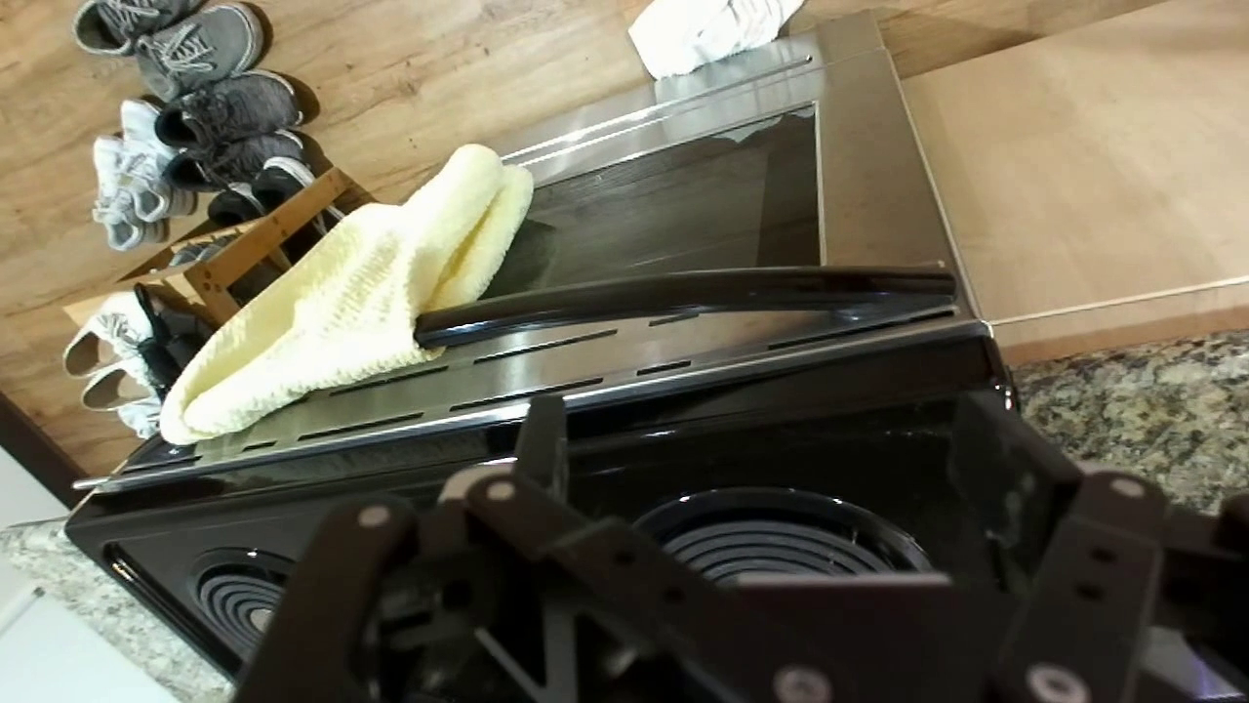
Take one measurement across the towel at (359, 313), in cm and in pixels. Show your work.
True size ≈ 41.0 cm
Opposite edges: (223, 434), (523, 169)
Size in pixels = √((523 - 223)² + (434 - 169)²) = 400 px
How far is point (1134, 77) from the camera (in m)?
0.81
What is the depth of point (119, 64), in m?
1.43
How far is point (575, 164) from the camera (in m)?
0.96
